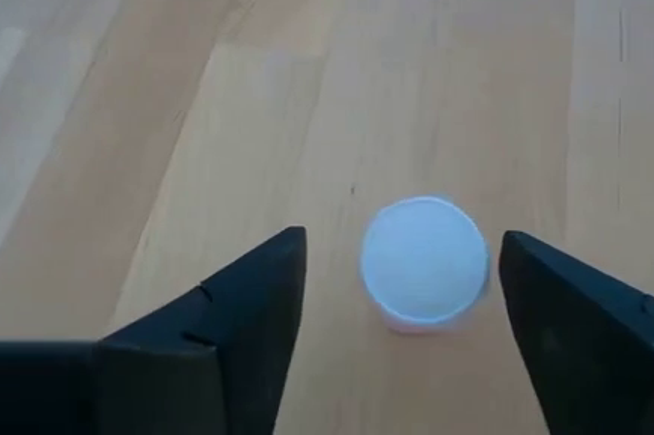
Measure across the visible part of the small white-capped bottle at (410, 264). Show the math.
Actual size ≈ 2.6 cm
Edge pixels: (360, 264), (488, 264)
Size in the image = 488 - 360 = 128 px
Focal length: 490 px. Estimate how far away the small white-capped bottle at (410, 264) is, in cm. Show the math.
Depth = focal length · actual size / size in the image = 490 · 2.6 / 128 = 10.0 cm
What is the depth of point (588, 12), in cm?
19.4
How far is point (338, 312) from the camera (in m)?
0.16
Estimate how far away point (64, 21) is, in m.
0.21
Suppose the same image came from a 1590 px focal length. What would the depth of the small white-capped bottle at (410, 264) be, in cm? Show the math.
Depth = focal length · actual size / size in the image = 1590 · 2.6 / 128 = 32.3 cm
